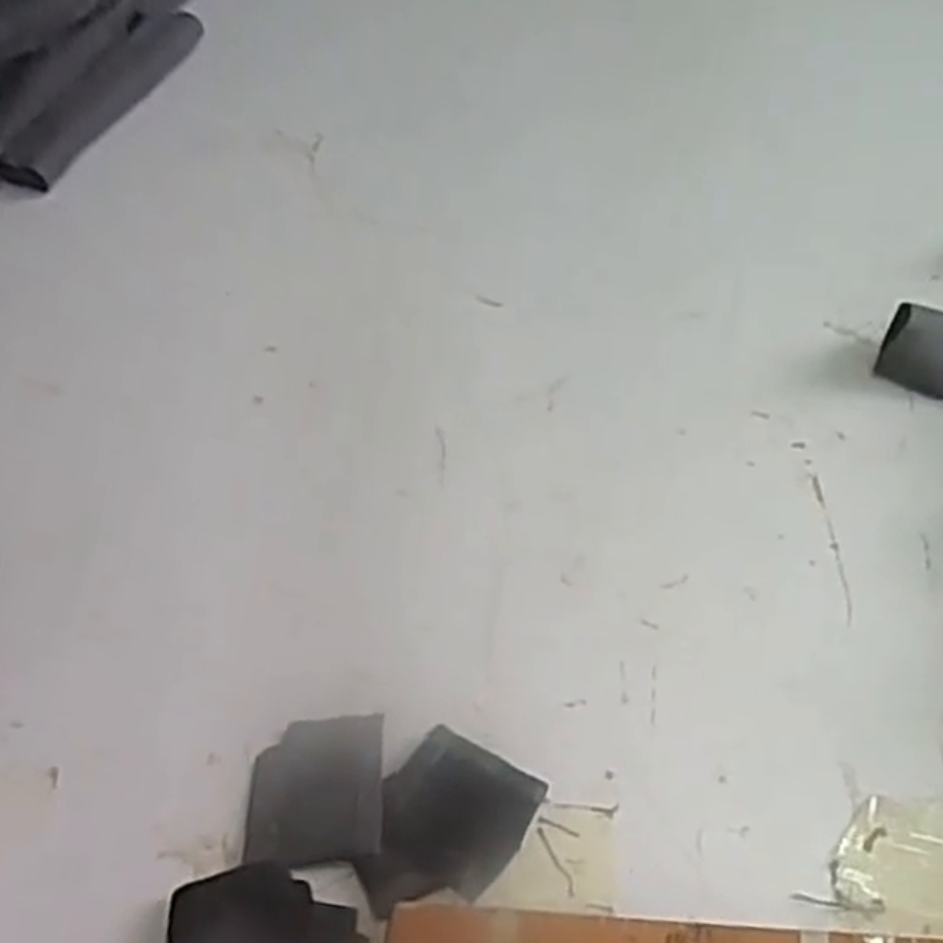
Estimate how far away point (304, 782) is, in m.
0.395
